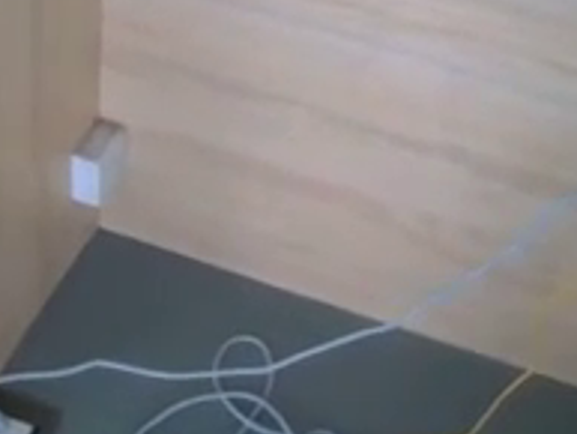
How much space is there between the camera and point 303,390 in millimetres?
1315

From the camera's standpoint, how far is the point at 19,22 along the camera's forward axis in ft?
3.173

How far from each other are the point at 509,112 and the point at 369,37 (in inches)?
7.15

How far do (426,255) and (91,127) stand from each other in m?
0.475

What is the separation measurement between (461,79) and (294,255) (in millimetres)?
376

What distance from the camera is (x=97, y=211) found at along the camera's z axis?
142.7 centimetres

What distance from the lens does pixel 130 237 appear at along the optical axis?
1440 millimetres

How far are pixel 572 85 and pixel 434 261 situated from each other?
12.55 inches

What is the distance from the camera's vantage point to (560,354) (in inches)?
53.74

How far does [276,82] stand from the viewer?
1198mm

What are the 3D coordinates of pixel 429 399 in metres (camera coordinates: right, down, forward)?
(0.181, 0.241, 1.334)

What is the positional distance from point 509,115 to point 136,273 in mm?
568

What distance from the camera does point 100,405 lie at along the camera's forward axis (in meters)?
1.264

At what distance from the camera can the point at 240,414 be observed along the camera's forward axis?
1.282 m

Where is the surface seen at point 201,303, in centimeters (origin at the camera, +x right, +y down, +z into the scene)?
(-12.7, 12.2, 138.1)

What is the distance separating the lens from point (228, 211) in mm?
1360

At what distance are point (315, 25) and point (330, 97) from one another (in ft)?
0.325

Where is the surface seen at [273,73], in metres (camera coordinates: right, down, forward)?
(-0.022, -0.176, 1.193)
